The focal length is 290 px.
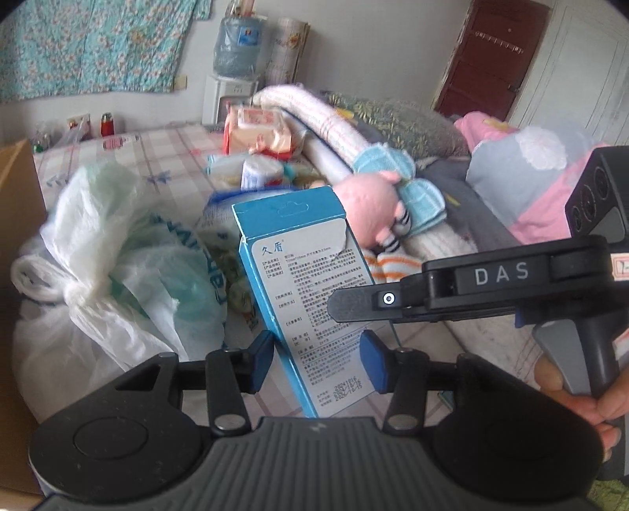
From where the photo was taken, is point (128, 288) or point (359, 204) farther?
point (359, 204)

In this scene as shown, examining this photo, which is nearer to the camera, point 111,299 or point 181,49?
point 111,299

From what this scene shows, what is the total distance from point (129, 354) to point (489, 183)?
0.62m

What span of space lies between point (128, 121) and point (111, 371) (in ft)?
6.51

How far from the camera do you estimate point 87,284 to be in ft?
0.47

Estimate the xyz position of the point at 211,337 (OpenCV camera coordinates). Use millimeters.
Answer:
(-70, 43, 191)

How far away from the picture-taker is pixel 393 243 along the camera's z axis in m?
0.33

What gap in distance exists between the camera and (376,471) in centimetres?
4.7

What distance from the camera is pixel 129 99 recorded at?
135.5 centimetres

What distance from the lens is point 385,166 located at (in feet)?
1.27

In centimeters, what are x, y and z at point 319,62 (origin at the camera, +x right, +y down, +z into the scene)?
(3.1, -147.6, 171.6)

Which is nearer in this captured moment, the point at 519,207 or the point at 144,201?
the point at 144,201

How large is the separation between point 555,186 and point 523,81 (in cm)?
247.9

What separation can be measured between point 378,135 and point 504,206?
0.926ft

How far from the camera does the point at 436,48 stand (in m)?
2.04

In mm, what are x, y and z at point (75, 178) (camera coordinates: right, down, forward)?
(-205, -81, 184)

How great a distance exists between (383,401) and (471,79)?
310.3 centimetres

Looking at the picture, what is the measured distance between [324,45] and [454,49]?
5.107ft

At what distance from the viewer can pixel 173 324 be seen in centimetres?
16.2

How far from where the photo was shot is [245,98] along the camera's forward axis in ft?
5.12

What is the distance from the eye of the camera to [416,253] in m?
0.36

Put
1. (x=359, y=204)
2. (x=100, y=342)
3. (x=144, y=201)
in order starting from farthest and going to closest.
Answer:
(x=359, y=204) → (x=144, y=201) → (x=100, y=342)

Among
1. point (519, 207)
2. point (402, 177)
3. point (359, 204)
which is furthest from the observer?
point (519, 207)
